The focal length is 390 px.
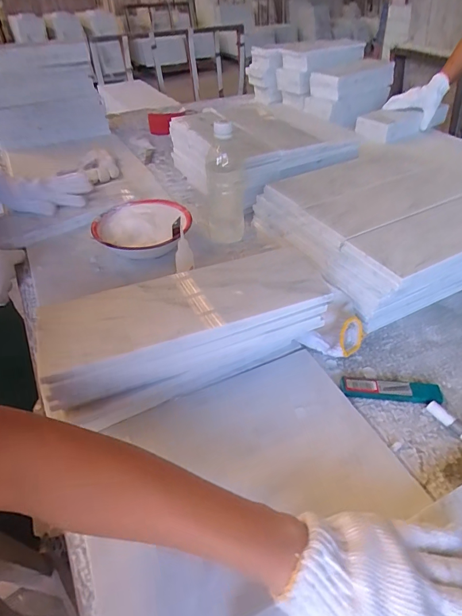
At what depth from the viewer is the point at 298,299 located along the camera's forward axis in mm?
420

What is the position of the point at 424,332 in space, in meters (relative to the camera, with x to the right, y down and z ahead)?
(0.276, 0.036, 0.551)

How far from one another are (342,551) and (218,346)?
0.21 m

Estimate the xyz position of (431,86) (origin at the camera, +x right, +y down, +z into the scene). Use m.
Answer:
(0.624, -0.690, 1.202)

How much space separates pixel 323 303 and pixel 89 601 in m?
0.35

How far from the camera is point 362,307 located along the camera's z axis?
21.13 inches

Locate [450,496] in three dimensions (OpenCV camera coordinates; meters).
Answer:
(0.200, 0.172, 0.351)

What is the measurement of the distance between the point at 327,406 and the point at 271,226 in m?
0.37

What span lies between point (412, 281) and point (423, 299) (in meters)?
0.10

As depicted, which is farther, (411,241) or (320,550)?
(411,241)

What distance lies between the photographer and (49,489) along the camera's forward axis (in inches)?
10.37

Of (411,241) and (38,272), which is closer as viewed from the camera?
(411,241)

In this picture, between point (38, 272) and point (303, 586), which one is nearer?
point (303, 586)

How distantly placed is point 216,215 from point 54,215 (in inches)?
13.13

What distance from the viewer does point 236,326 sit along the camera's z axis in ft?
1.32

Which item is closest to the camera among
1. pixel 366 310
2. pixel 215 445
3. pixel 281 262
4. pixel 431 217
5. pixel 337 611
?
pixel 337 611

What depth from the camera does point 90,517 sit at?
0.902 ft

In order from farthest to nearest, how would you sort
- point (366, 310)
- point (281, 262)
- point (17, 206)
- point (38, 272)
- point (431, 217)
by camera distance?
point (17, 206), point (38, 272), point (431, 217), point (366, 310), point (281, 262)

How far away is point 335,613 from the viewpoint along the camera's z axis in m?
0.26

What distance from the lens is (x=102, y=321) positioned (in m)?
0.40

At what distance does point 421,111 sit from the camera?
4.003 ft

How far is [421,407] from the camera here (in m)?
0.46

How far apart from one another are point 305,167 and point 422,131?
65.4 cm
